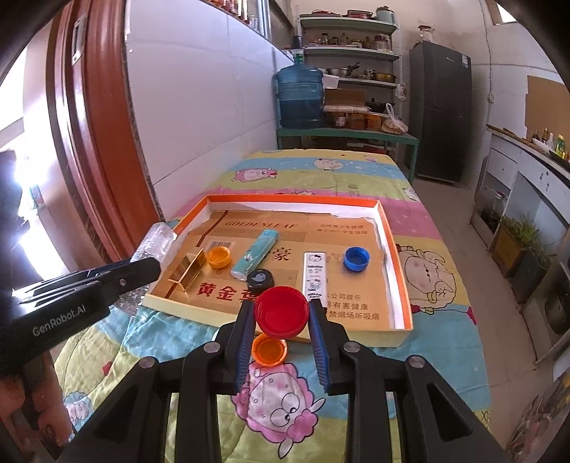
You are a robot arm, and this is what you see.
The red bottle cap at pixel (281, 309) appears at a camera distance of 118 millimetres.
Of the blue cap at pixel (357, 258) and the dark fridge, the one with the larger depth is the dark fridge.
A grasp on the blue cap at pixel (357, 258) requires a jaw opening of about 31 millimetres.
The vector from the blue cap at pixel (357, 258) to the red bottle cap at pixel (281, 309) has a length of 167 millimetres.
